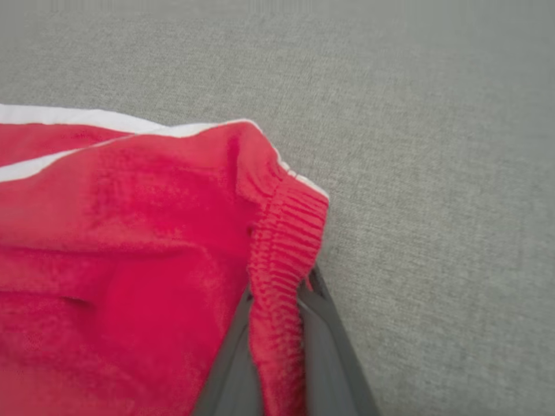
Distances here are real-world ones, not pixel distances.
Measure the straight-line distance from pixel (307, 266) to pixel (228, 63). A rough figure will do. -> 14 cm
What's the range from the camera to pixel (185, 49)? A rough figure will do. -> 18 cm
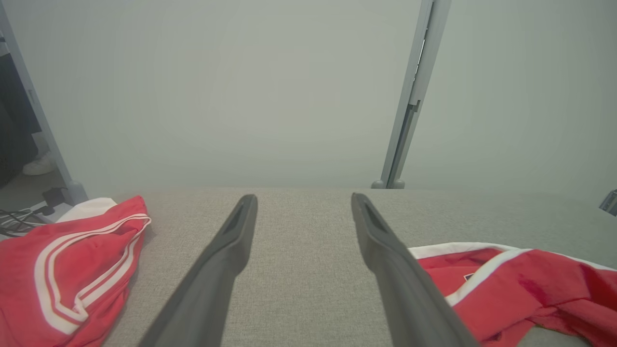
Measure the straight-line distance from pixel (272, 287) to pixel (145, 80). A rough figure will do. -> 61 cm
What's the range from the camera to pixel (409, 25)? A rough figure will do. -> 58 cm
